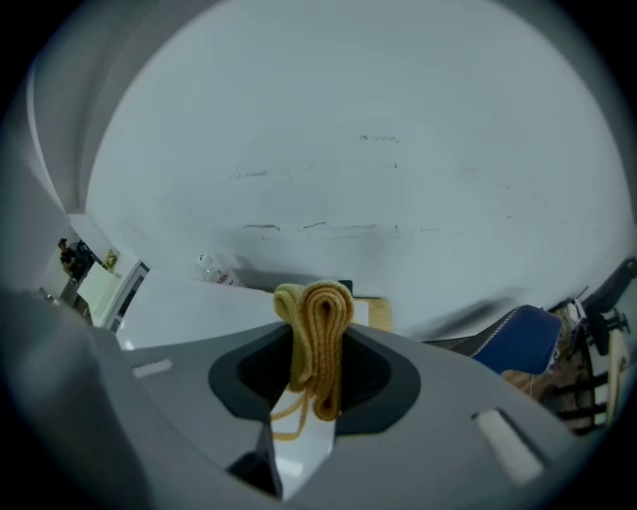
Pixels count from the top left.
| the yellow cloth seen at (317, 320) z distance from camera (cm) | 8 |
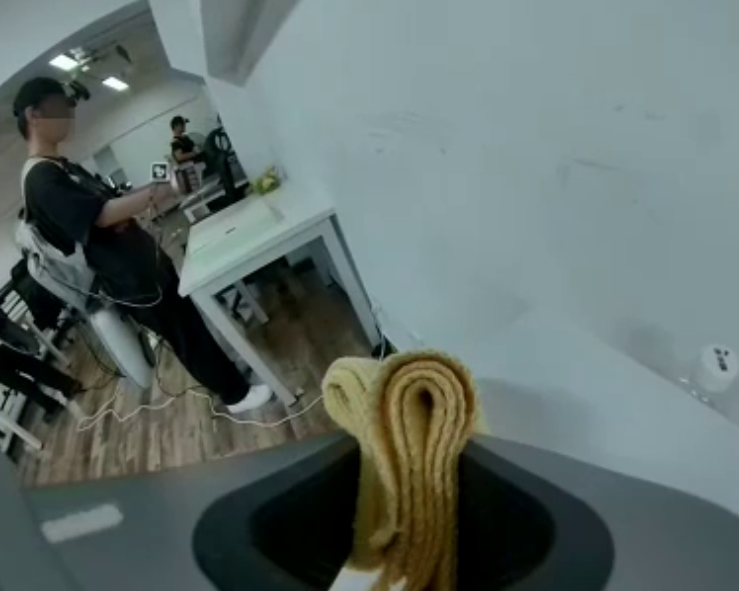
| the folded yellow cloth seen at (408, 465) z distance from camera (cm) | 8 |
